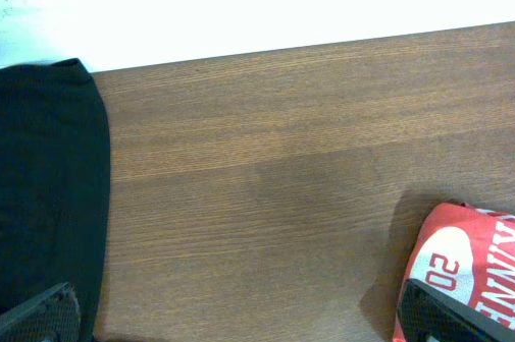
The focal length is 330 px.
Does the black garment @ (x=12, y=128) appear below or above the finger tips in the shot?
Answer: Above
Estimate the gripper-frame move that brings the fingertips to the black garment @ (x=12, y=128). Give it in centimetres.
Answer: 28.0 cm left, 4.6 cm down and 31.7 cm forward
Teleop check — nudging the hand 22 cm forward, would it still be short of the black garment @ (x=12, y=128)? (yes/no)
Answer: Yes
